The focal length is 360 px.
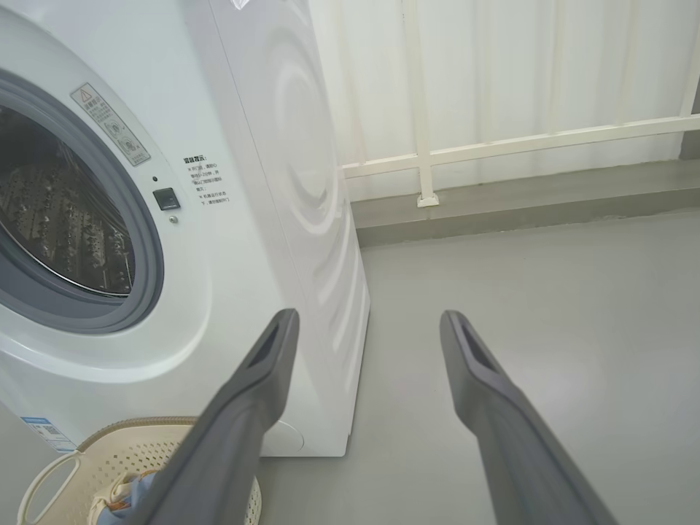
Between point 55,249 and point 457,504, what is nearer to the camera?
point 457,504

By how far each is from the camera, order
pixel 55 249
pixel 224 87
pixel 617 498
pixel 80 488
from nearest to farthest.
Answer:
pixel 224 87 < pixel 617 498 < pixel 80 488 < pixel 55 249

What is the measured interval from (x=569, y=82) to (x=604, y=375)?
0.900 metres

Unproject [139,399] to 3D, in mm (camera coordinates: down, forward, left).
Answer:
(210, 538, 324)

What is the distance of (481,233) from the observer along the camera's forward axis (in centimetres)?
115.5

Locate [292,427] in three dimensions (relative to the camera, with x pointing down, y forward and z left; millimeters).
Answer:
(248, 523, 88)

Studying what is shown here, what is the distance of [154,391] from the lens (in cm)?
52.2

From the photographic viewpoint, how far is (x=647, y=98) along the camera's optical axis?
3.468 ft

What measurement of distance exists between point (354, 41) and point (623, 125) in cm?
85.8

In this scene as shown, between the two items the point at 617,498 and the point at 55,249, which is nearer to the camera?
the point at 617,498

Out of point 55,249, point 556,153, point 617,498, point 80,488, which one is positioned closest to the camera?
point 617,498

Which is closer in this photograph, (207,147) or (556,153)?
(207,147)

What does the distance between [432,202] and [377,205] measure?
211 mm

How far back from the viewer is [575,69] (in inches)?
41.91

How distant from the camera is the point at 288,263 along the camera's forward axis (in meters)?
0.424

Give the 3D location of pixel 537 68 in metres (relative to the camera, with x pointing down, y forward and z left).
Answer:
(-0.575, 1.082, -0.551)

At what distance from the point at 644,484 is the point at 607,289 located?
464 mm

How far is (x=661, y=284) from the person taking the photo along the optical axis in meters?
0.773

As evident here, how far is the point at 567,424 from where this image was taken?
544mm

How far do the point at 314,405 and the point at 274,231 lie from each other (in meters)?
0.253

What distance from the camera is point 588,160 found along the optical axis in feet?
4.086

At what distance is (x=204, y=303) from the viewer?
0.433 metres

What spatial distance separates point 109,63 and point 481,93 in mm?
1097
